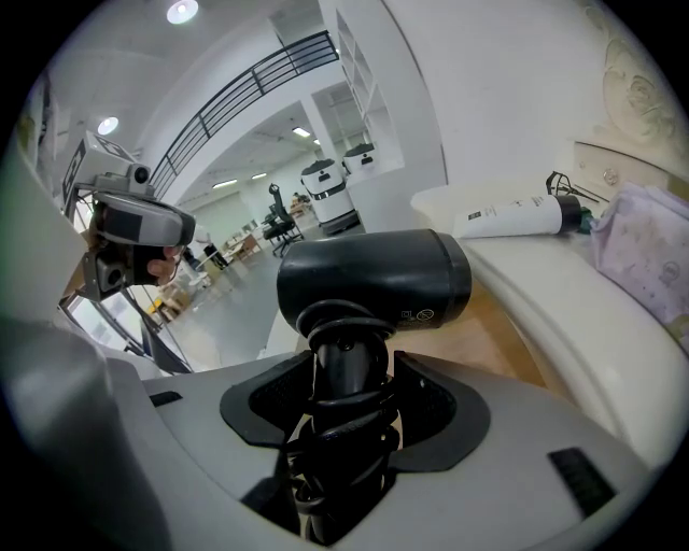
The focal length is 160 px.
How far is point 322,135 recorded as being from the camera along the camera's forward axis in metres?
2.404

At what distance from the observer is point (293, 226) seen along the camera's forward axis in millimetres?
2676

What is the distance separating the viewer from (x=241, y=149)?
110.13 inches

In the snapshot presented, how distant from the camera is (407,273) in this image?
0.272ft

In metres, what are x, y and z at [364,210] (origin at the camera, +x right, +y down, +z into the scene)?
(0.097, -0.417, 1.013)

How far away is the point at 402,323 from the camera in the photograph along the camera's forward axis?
0.303 feet

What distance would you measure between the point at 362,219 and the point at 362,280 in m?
1.038

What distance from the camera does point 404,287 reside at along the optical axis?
0.274ft

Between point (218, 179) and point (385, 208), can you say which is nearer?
point (385, 208)

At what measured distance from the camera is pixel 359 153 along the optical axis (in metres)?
2.056

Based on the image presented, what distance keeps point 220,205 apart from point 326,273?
5.872m

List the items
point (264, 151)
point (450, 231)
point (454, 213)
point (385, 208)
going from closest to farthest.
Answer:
1. point (450, 231)
2. point (454, 213)
3. point (385, 208)
4. point (264, 151)

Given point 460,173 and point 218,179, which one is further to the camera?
point 218,179

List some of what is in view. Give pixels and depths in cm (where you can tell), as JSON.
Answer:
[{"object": "black hair dryer", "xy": [377, 273], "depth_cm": 8.6}, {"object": "white tube", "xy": [518, 221]}]

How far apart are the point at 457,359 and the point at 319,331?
7.49 inches

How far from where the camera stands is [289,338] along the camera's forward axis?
164 mm

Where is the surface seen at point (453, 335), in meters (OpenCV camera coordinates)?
(0.144, 0.084, 0.195)

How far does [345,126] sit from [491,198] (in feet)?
14.653
